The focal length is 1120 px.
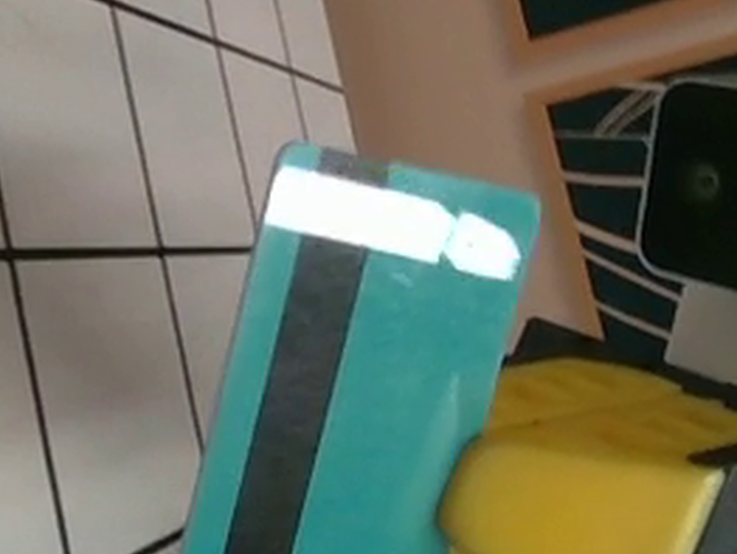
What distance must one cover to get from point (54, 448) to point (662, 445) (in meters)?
0.197

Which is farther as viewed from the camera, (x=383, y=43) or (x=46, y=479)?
(x=383, y=43)

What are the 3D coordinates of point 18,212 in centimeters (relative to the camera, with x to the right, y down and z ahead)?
(-10.7, -2.0, 33.0)

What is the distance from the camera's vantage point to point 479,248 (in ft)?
0.523

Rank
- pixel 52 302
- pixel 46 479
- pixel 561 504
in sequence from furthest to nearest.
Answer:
pixel 52 302, pixel 46 479, pixel 561 504

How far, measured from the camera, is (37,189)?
343 mm

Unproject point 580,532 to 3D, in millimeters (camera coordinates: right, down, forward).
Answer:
(30, 37, 172)

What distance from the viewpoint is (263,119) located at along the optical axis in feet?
1.800

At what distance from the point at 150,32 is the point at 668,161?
10.37 inches

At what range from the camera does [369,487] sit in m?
0.158

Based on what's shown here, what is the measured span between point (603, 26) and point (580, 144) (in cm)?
7.4

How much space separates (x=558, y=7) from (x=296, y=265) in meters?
0.616

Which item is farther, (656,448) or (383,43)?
(383,43)

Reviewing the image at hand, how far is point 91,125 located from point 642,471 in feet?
0.868

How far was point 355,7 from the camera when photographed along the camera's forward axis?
0.744 meters

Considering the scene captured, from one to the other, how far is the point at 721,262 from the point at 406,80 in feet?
1.688

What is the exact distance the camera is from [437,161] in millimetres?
733

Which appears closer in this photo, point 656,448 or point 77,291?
point 656,448

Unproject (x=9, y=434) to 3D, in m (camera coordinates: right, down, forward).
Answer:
(-0.100, 0.044, 0.303)

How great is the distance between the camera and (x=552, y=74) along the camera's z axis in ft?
2.354

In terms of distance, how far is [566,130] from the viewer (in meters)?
0.716

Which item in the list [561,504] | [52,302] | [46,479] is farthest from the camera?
[52,302]

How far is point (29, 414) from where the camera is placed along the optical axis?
0.314 metres
